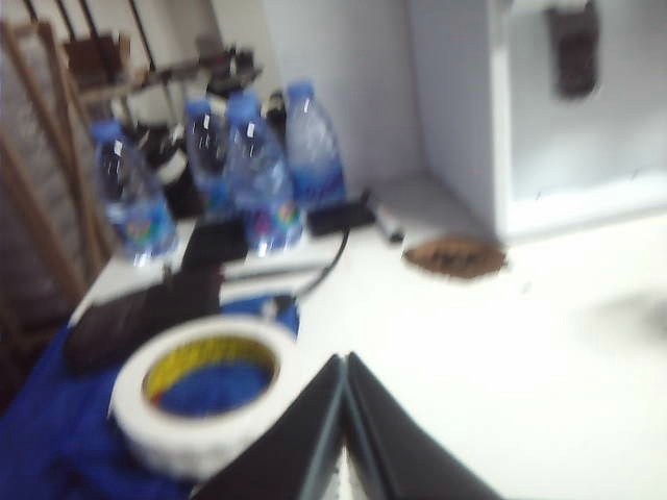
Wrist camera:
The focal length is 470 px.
<question>Which way along the image's horizontal axis does the blue cloth at (64, 450) need to go to meet the tape roll? Reply with left or right.</question>
<answer>Right.</answer>
<question>Image question: is the bottle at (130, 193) up or down from the blue cloth at (64, 450)?</question>
<answer>Up.</answer>
<question>Is the bottle too wide to fit between the fingers when they open to 5 inches?</question>
<answer>No.</answer>
<question>to bring the bottle to the blue cloth at (64, 450), closer to camera or farther from camera?</question>
<answer>Closer.</answer>
<question>camera-relative depth of the bottle versus the tape roll: closer or farther?</question>
<answer>Farther.</answer>
